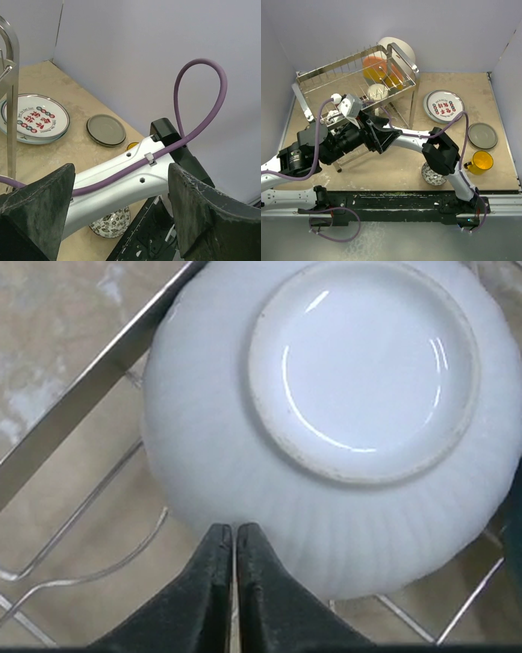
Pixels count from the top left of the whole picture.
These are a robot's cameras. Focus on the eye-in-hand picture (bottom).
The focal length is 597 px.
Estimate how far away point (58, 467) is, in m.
0.25
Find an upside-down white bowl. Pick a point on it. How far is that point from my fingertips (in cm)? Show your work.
Where the fingertips would meet: pixel (236, 508), depth ≈ 15.0 cm
Upside-down white bowl: pixel (353, 407), depth ≈ 14.7 cm
Forward = object depth - fingertip depth = 14.7 - 15.0 = -0.3 cm
Right of the fingertips ≈ 2.9 cm
Down from the fingertips ≈ -2.5 cm
Straight-line distance = √(forward² + right² + down²) = √((-0.3)² + 2.9² + (-2.5)²) = 3.8 cm
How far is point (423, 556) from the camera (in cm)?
15.3
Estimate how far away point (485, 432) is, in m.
0.15
